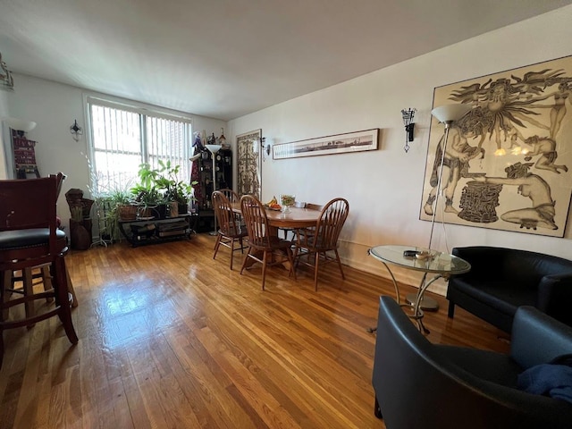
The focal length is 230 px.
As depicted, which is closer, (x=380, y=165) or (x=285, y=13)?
(x=285, y=13)

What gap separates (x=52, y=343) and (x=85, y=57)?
124 inches

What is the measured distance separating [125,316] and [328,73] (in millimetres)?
3528

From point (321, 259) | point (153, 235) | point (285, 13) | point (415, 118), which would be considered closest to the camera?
point (285, 13)

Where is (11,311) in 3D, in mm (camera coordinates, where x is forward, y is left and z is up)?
(2010, 2358, -832)

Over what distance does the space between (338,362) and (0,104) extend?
199 inches

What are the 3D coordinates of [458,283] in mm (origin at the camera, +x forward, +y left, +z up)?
(1925, -1414, -569)

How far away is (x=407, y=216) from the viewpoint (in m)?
2.81

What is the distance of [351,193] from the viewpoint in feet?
11.0

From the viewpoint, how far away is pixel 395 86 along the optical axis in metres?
2.84

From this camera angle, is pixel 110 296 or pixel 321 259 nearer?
pixel 110 296

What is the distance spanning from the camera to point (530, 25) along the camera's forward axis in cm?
199

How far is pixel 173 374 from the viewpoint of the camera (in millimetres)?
1402

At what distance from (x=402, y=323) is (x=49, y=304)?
2908mm

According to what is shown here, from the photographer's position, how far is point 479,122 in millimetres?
2289

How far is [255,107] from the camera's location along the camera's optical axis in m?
4.64

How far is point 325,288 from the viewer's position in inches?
103

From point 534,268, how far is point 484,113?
1.46 meters

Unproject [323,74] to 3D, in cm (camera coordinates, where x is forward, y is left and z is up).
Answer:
(314, -50, 187)

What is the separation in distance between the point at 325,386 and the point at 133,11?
3208mm

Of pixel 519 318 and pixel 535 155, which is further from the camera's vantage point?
pixel 535 155

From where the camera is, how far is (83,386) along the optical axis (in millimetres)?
1307

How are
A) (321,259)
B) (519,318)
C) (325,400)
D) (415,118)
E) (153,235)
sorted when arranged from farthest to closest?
(153,235), (321,259), (415,118), (325,400), (519,318)
